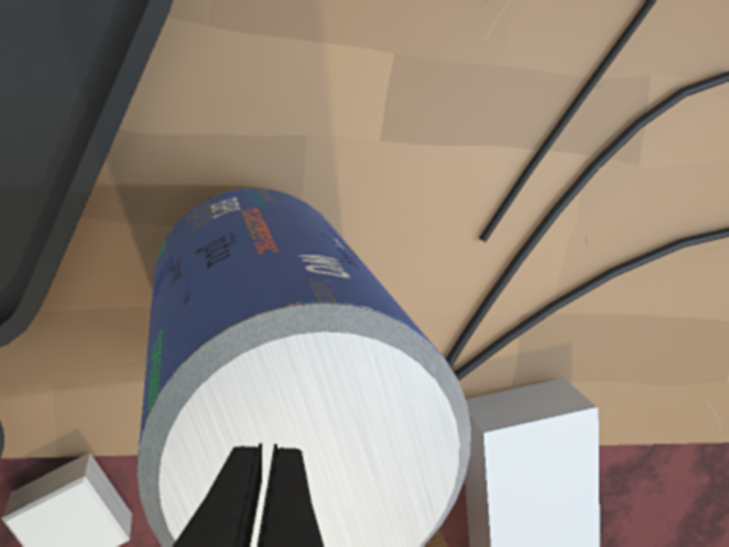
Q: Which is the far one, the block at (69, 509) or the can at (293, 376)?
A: the block
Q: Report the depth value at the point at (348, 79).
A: 24.2 centimeters
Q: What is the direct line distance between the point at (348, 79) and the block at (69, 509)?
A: 17.0 centimeters
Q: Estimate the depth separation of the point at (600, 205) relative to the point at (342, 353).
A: 14.3 centimeters
